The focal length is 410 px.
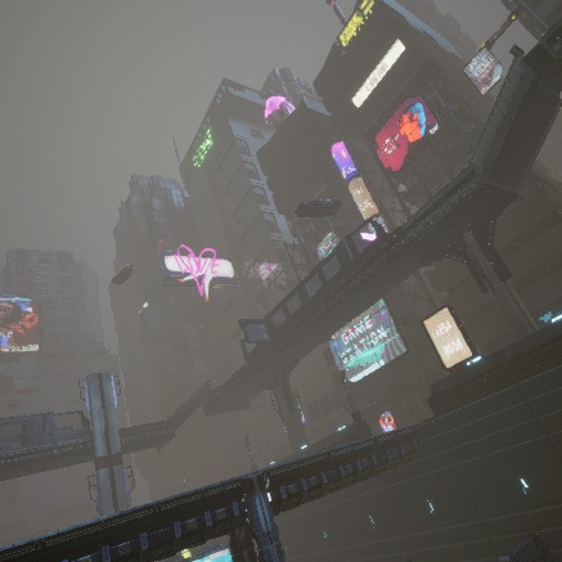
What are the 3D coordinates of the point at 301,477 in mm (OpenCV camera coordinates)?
(1083, 10166, 20936)

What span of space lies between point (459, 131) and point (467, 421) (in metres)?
24.3

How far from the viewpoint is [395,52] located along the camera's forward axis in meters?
42.5

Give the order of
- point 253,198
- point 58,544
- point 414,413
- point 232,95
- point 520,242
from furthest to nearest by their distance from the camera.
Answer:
point 232,95, point 253,198, point 414,413, point 520,242, point 58,544

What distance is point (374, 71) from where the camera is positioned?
4436cm

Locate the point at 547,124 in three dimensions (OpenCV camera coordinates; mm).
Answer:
(17024, -10004, 25800)

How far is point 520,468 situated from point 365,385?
23.0 metres

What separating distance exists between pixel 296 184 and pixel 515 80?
3375 centimetres

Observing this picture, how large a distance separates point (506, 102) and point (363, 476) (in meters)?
23.6

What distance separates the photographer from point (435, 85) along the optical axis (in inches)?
1594

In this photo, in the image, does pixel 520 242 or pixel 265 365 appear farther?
pixel 265 365

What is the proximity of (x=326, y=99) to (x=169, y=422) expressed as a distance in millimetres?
41989

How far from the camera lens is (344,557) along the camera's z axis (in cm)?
3138

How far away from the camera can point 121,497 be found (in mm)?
36559

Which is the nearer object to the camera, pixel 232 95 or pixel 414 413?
pixel 414 413

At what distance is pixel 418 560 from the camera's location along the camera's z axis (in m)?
26.1

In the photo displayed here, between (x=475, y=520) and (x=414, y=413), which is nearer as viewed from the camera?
(x=475, y=520)

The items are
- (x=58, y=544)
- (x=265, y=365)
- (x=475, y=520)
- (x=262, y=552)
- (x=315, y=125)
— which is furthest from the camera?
(x=315, y=125)

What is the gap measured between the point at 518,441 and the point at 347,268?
55.5 ft

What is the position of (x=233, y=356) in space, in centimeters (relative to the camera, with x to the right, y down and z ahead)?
(-864, 1401, 7575)

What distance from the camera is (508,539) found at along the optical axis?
21.7 meters

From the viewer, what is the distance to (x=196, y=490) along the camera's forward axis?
1706 centimetres

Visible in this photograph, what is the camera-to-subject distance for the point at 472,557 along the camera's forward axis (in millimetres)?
23281
